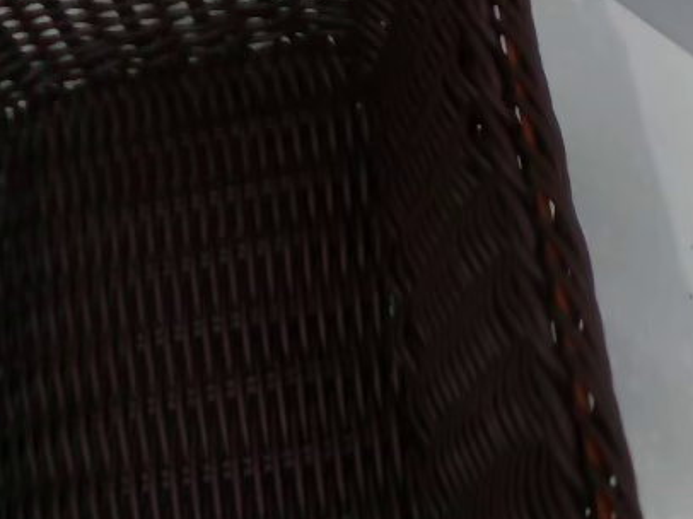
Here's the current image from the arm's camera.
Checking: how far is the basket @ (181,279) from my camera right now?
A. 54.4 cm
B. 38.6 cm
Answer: B. 38.6 cm
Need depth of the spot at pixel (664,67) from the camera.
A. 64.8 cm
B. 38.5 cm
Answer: B. 38.5 cm
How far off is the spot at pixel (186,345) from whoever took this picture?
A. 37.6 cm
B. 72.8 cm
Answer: A. 37.6 cm
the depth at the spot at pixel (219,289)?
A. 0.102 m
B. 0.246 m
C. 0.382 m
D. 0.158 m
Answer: C. 0.382 m
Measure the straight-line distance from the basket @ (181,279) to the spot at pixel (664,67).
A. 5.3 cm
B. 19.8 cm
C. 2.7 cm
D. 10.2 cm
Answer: B. 19.8 cm
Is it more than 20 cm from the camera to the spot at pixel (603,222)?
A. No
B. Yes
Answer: B. Yes
